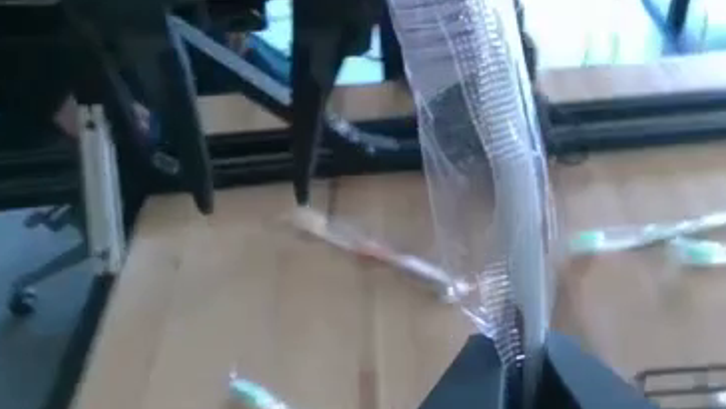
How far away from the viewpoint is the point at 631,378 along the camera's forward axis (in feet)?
1.483

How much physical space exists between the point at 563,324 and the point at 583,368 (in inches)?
17.39

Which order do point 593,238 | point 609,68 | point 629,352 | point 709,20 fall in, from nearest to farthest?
point 629,352
point 593,238
point 609,68
point 709,20

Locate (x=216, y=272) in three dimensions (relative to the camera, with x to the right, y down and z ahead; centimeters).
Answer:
(-12.7, 6.1, 59.7)

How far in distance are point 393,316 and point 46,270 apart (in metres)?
1.520

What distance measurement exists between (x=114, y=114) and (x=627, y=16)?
242.5 cm

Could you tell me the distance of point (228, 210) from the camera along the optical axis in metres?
0.663

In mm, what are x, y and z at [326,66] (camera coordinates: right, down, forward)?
(-11, -47, 228)

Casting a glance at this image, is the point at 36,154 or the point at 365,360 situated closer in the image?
the point at 365,360

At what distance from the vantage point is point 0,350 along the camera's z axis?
5.447ft

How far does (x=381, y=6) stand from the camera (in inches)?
9.19

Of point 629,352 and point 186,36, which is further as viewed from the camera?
point 186,36

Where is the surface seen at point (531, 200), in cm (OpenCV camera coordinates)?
(2.5, -0.1, 9.2)

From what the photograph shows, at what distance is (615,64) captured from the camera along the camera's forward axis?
0.775 m

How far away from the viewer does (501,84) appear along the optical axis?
94 mm

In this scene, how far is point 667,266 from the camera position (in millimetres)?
531

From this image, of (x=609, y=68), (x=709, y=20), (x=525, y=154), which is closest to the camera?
(x=525, y=154)

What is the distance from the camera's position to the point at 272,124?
29.26 inches

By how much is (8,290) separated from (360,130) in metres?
1.463

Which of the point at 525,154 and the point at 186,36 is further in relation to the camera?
the point at 186,36

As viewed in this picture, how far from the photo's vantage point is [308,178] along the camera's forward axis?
0.229 m

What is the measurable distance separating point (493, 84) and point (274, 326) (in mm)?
471
